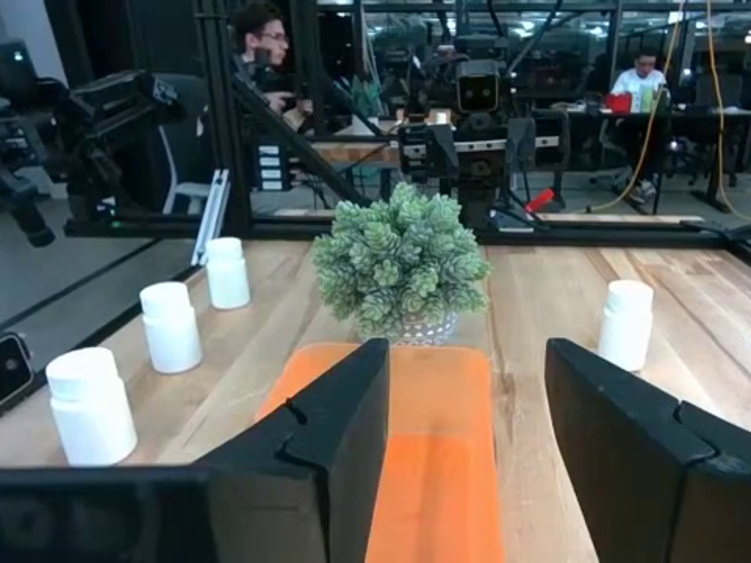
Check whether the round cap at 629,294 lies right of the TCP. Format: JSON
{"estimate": true}

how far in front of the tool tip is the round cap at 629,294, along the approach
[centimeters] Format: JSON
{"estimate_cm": 29.7}

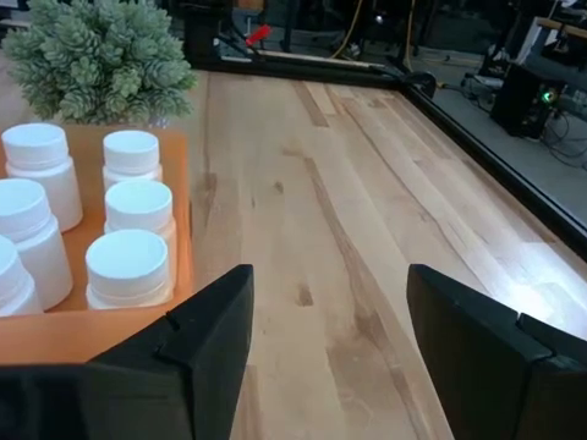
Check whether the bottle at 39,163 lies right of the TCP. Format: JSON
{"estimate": false}

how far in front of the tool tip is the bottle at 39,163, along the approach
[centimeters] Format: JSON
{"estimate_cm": 15.9}

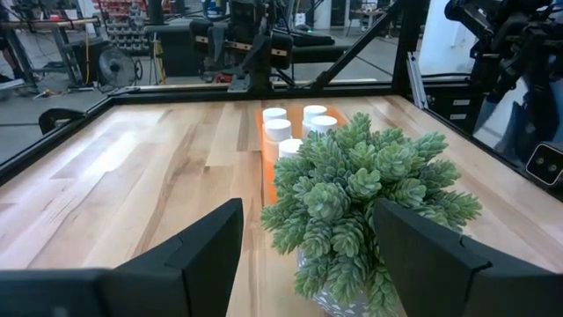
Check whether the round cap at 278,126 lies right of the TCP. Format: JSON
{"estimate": false}

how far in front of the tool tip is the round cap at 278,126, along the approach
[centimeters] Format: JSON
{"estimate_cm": 20.0}

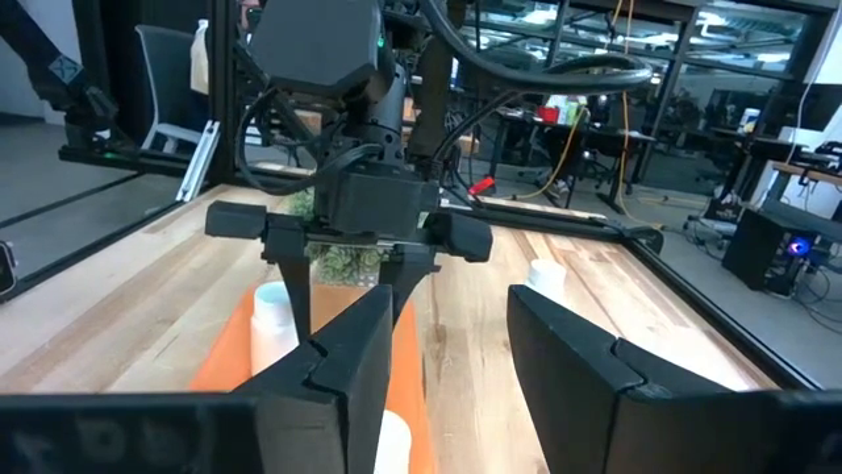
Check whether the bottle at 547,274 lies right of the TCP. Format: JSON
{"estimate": true}

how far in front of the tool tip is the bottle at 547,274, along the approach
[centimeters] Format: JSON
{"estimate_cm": 29.8}

